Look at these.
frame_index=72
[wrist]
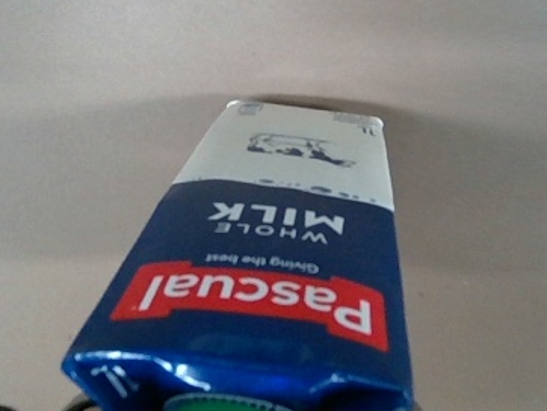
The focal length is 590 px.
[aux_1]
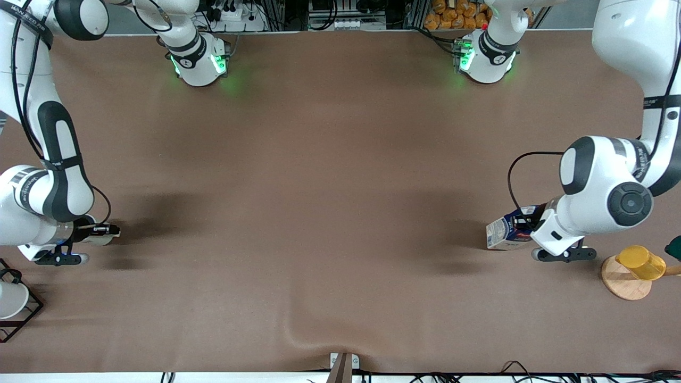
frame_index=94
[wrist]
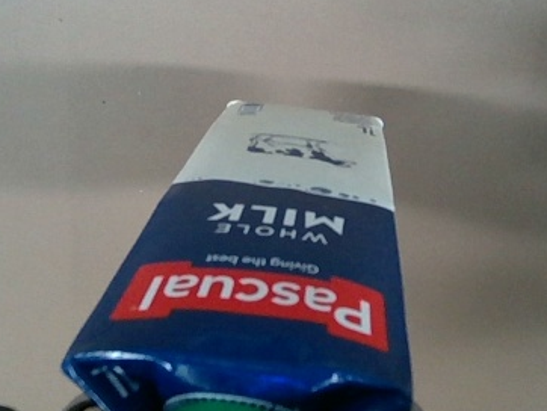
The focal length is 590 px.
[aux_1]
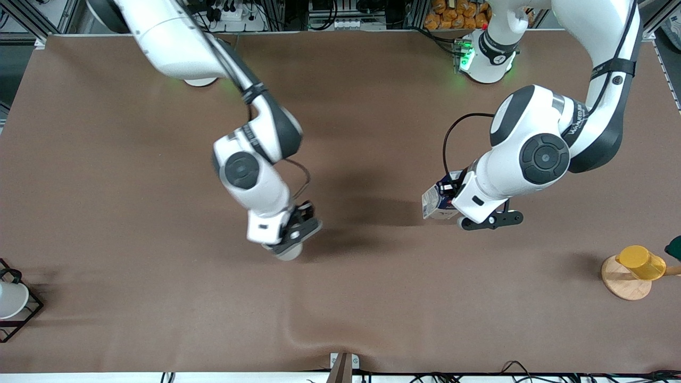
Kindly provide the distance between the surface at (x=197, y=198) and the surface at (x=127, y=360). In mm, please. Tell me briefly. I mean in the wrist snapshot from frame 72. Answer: Looks like 58 millimetres.
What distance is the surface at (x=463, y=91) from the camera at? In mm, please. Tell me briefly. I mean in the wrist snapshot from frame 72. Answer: About 297 millimetres from the camera.
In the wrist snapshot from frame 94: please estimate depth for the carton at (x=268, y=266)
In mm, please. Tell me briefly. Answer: Somewhere near 127 millimetres.
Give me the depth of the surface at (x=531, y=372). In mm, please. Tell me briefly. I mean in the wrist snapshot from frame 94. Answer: It's 485 millimetres away.
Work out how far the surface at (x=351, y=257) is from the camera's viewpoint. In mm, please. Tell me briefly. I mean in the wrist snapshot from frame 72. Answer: About 134 millimetres from the camera.
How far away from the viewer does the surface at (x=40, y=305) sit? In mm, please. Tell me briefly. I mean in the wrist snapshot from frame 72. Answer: The depth is 363 millimetres.
